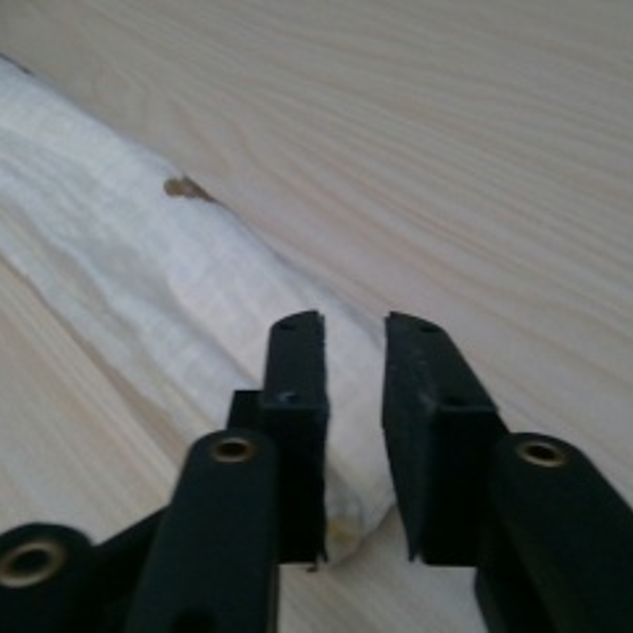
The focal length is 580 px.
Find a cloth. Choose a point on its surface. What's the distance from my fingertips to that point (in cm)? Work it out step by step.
Where the fingertips would meet: pixel (339, 349), depth ≈ 11.2 cm
Cloth: pixel (156, 275), depth ≈ 18.6 cm
Ahead = object depth − fingertip depth = 18.6 − 11.2 = 7.4 cm
Right of the fingertips ≈ -5.3 cm
Down from the fingertips ≈ -2.0 cm
Straight-line distance = √(ahead² + right² + down²) = √(7.4² + (-5.3)² + (-2.0)²) = 9.3 cm
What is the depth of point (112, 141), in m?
0.23
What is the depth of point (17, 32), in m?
0.34
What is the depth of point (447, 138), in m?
0.25
